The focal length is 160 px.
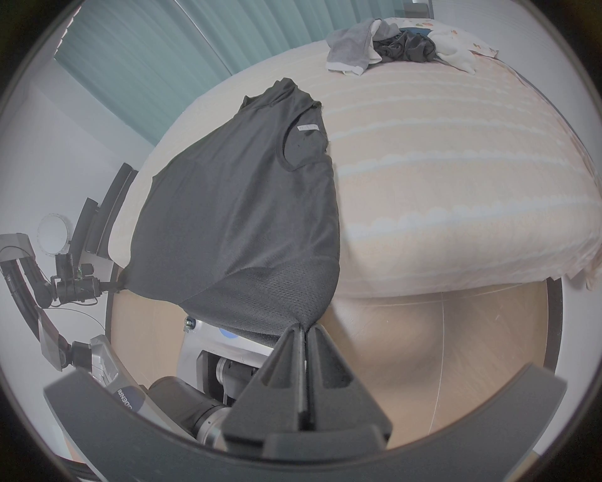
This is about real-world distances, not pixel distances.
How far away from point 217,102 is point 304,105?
0.63 meters

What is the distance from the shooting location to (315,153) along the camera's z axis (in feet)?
0.63

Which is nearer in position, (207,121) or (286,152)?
(286,152)

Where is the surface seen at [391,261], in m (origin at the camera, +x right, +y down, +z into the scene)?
(0.093, 0.021, 0.152)

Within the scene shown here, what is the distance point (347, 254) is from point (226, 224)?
164mm

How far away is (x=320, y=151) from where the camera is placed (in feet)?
0.63

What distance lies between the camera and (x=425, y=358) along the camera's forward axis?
366 mm

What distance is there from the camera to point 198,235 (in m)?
0.24

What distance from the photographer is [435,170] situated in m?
0.14

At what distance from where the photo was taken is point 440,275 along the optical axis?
153 mm

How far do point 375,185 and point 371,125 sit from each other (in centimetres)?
11.3

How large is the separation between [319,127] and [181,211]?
0.30m

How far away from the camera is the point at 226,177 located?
25.2 centimetres

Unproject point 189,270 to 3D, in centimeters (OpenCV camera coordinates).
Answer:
(-17.3, 4.6, 22.1)

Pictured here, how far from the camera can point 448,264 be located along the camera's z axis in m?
0.14

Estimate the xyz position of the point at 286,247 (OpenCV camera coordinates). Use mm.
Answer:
(-15, 7, 163)

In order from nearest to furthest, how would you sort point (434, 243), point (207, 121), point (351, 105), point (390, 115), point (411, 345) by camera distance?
1. point (434, 243)
2. point (390, 115)
3. point (351, 105)
4. point (411, 345)
5. point (207, 121)

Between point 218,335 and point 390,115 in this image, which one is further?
point 218,335

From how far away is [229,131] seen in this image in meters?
0.32

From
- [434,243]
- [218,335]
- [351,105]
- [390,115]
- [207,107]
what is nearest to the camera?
[434,243]

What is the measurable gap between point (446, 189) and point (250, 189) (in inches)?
9.21

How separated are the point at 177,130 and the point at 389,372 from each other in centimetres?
145.7

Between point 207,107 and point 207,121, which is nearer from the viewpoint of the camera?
point 207,121
